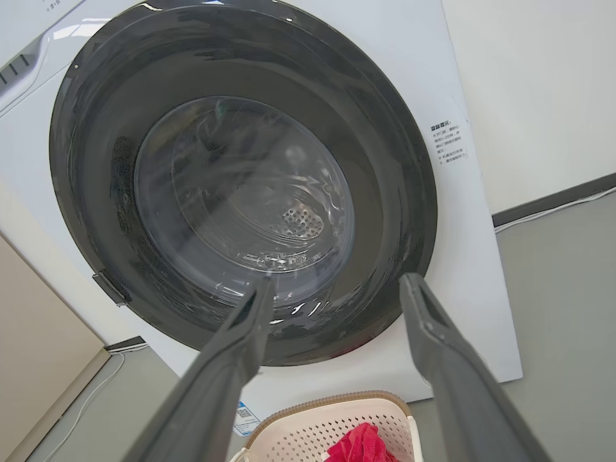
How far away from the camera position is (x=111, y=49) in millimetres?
304

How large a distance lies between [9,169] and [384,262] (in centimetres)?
50.9

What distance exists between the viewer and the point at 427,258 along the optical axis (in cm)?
34.7

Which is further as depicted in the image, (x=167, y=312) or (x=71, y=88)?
(x=167, y=312)

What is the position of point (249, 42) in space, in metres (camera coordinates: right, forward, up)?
(-0.052, 0.280, 0.169)

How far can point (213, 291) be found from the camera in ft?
1.569

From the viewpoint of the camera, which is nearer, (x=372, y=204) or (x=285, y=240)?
(x=372, y=204)

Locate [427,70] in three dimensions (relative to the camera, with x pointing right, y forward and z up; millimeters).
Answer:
(119, 298, 160)

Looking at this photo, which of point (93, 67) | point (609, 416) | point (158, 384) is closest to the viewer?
point (93, 67)

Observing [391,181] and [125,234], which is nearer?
[391,181]

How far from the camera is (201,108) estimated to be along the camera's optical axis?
35.2cm

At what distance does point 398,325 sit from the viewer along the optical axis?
455 millimetres

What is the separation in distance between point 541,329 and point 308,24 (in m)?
0.665

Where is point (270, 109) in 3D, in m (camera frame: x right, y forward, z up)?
(-0.039, 0.327, 0.127)

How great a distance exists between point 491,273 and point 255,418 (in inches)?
20.89

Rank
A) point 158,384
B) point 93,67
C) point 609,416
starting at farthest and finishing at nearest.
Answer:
point 158,384, point 609,416, point 93,67

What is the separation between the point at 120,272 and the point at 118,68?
272mm

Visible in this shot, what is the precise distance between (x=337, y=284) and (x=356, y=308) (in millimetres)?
41

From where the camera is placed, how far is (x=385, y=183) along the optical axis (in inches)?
12.61

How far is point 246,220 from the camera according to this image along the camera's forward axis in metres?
0.453

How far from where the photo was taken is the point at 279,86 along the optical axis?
29.9cm

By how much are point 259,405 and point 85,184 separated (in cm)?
48.1

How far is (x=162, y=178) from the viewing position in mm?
421
